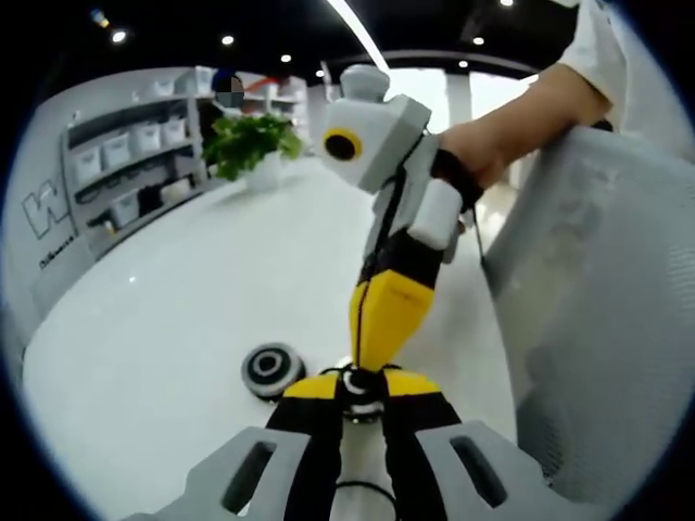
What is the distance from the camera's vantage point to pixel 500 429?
0.093 metres

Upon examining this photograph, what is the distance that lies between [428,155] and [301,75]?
5.344 m

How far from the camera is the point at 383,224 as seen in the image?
5.89 inches

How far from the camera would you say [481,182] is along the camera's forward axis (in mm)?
164

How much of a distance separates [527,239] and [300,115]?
4836 millimetres

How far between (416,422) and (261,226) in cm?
42.8

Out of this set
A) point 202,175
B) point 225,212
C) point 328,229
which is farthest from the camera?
point 202,175

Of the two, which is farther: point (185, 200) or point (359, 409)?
point (185, 200)

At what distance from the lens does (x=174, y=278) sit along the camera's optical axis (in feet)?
0.929

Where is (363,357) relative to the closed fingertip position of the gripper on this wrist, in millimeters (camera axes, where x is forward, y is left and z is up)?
(-15, 0, 16)

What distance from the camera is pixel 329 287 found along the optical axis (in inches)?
9.15

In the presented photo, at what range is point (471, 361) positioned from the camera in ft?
0.461

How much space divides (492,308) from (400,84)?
17.439ft

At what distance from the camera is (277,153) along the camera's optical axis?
0.687 metres

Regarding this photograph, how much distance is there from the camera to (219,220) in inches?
19.62

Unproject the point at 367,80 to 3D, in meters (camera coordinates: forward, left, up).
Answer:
(0.115, -0.008, 0.122)

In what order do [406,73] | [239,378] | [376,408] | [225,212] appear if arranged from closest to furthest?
[376,408] → [239,378] → [225,212] → [406,73]

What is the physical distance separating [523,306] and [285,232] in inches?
13.83

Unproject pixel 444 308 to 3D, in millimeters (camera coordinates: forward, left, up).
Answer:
(190, -79, -37)

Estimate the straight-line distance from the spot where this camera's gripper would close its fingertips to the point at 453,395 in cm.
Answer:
6.5

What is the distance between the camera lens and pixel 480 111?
349.6cm

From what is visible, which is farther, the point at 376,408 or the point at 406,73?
the point at 406,73

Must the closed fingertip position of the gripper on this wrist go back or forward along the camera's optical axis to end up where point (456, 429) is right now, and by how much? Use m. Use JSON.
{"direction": "back", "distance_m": 0.063}

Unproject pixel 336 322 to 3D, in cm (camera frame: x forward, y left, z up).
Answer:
(19.0, 1.6, -4.8)

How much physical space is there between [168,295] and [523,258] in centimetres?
44.0

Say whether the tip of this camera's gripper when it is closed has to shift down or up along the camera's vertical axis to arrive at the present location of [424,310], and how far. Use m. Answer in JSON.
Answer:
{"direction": "up", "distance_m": 0.039}

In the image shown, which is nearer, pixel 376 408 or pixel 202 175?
pixel 376 408
